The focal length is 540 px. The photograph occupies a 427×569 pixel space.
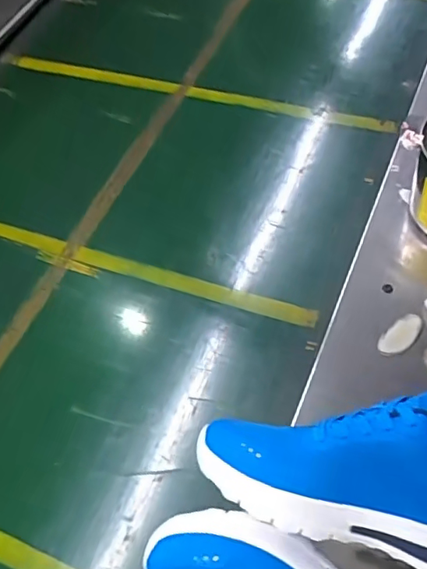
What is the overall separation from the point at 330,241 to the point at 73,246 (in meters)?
0.353

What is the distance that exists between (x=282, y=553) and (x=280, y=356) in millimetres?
286

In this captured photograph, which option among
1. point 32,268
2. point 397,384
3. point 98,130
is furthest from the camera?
point 98,130

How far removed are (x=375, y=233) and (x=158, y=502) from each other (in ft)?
1.327

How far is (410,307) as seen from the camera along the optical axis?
611 millimetres

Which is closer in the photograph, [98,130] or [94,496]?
[94,496]

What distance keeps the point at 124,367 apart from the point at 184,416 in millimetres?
97

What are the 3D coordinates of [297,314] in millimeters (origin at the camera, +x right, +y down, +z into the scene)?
(104, 37, 656)

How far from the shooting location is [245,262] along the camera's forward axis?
708mm

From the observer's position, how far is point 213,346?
2.130ft

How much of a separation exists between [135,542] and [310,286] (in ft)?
1.149

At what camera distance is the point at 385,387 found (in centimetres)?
56.9

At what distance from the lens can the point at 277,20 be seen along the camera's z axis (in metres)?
1.135

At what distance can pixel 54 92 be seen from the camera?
95.5 cm

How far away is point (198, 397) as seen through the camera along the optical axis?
619 millimetres

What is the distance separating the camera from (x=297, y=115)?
0.853 metres

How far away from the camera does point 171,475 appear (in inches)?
22.56

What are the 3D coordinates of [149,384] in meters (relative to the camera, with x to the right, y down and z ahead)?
(-0.074, 0.119, 0.636)

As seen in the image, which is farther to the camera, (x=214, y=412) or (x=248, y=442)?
(x=214, y=412)

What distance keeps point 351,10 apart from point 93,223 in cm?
67.5

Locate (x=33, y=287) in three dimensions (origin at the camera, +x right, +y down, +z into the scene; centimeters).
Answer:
(-23.7, 0.5, 73.4)

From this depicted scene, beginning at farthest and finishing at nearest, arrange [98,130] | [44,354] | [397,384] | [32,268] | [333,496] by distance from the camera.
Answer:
[98,130] → [32,268] → [44,354] → [397,384] → [333,496]

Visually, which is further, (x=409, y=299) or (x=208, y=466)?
(x=409, y=299)
